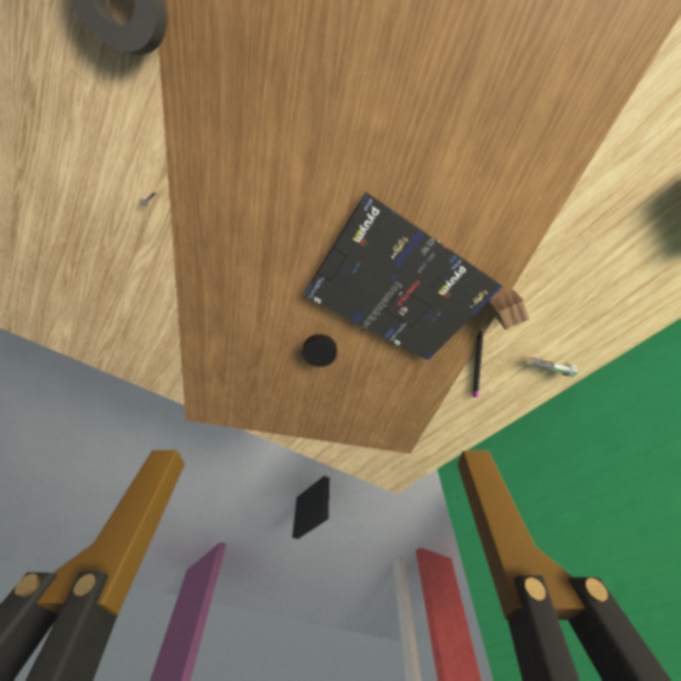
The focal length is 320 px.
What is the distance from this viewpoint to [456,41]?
10.33 inches

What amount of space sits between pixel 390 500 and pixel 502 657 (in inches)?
73.94

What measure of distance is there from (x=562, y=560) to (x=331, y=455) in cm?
43.1

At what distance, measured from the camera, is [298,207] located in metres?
0.339

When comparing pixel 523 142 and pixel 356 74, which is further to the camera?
pixel 523 142

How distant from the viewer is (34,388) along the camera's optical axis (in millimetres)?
1654

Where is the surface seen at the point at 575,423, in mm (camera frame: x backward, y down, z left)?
(-633, 165, -467)

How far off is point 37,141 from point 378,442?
0.584m

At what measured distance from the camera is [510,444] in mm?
724

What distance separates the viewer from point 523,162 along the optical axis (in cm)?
31.4

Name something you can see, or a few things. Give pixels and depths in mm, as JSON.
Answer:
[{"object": "cap", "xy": [319, 350], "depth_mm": 435}, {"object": "pen", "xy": [478, 364], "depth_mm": 456}, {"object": "book", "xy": [399, 280], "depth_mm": 377}, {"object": "bolt", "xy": [564, 367], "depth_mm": 454}, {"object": "cube", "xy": [510, 309], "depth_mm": 378}]

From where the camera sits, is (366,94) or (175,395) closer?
(366,94)

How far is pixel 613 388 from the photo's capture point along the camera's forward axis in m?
0.610

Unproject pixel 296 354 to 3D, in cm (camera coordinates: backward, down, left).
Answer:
(-45.7, 2.0, 6.4)

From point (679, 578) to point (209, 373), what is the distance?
71.2 cm

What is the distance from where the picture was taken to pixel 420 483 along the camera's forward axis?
2184 millimetres

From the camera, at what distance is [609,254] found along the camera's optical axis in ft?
1.213
